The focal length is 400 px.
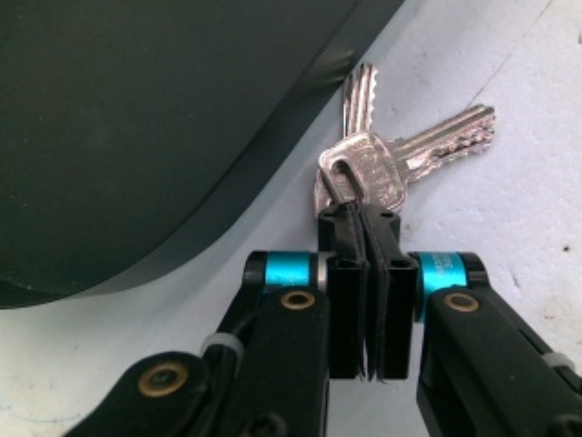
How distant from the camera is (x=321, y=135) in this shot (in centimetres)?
12.3

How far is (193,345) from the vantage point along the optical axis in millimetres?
123

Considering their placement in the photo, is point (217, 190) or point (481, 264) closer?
point (481, 264)

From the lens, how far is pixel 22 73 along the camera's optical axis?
14.5cm

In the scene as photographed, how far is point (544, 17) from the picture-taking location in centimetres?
11.4

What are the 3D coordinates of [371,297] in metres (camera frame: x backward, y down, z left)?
(-0.078, 0.016, -0.016)

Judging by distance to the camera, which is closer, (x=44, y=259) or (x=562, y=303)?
(x=562, y=303)

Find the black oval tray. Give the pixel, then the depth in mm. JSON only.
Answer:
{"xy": [111, 137], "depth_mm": 136}

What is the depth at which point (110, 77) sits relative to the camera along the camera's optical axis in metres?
0.14

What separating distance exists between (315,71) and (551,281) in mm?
87

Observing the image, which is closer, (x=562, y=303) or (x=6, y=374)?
(x=562, y=303)

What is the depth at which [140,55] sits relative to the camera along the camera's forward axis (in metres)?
0.14

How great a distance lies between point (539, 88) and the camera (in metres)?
0.11

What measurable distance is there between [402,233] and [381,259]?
0.04 m

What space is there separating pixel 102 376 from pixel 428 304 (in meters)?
0.11

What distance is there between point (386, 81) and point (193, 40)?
0.216 feet

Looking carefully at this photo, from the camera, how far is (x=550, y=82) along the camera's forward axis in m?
0.11

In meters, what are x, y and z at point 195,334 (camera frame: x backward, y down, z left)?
(-0.123, 0.036, 0.029)
